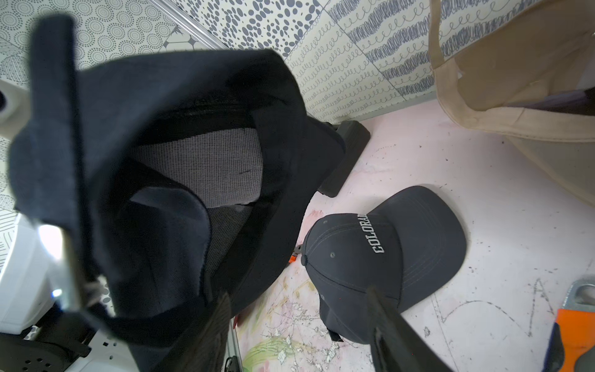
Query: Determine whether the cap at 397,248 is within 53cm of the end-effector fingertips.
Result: yep
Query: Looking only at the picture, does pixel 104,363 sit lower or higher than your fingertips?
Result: lower
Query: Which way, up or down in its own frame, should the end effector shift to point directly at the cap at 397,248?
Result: down
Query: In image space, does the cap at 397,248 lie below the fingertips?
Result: nope
